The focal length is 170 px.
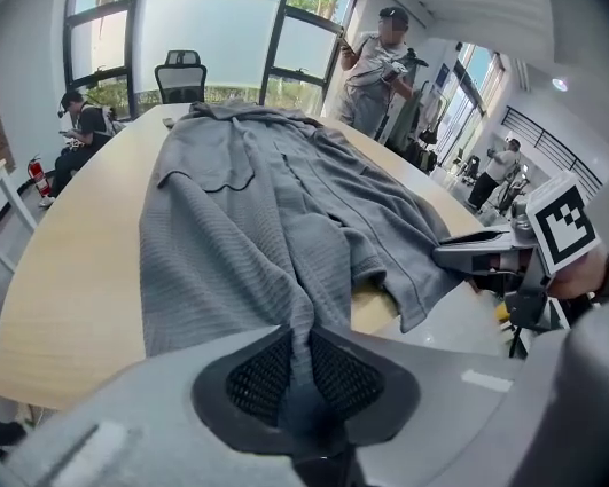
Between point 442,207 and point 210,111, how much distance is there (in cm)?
66.1

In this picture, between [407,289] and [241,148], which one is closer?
[407,289]

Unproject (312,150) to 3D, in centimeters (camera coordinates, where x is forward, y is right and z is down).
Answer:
(34.9, 1.8, -20.2)

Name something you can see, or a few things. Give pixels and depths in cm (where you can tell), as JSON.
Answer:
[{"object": "grey cloth", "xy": [271, 218], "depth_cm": 17.5}, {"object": "person", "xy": [369, 56]}]

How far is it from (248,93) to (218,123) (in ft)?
7.306

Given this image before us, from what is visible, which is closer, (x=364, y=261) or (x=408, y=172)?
(x=364, y=261)

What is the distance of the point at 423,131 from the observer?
2411mm

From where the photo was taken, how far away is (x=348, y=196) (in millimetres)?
249

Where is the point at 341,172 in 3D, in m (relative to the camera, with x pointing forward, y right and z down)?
(0.286, 0.064, -0.124)

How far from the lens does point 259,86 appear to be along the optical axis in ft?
5.639

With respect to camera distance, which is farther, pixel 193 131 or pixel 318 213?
pixel 193 131

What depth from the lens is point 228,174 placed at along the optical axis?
0.634 ft

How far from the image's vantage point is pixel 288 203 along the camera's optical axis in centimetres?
20.7

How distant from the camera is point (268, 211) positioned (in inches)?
7.14

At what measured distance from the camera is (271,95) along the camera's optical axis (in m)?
1.862

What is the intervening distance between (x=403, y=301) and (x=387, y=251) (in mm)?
61

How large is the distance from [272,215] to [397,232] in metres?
0.168

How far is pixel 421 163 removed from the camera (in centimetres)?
279.8
